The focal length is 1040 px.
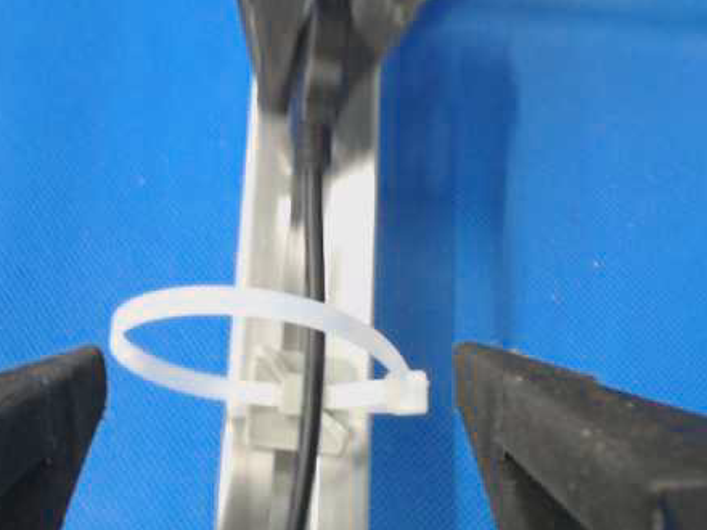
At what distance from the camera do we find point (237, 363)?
20.4 cm

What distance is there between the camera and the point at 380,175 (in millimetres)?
265

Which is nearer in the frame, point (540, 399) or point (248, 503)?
point (540, 399)

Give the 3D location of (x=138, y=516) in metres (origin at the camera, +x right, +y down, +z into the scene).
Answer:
(-0.046, 0.054, 0.220)

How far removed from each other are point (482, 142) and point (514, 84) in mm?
21

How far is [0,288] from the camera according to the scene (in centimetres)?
24.1

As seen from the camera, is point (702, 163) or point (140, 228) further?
point (702, 163)

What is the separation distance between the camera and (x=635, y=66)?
289 millimetres

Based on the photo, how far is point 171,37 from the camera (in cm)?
27.9

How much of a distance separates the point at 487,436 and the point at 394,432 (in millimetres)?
88

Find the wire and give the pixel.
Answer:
(314, 248)

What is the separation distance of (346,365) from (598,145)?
0.108 meters

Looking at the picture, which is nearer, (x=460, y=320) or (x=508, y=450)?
(x=508, y=450)

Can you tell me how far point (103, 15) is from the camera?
0.921 feet

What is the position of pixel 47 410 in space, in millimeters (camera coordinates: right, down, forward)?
(-39, 19, 132)

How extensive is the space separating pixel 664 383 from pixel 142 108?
145 millimetres

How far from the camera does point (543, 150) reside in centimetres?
27.4

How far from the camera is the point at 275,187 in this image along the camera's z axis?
0.225 metres
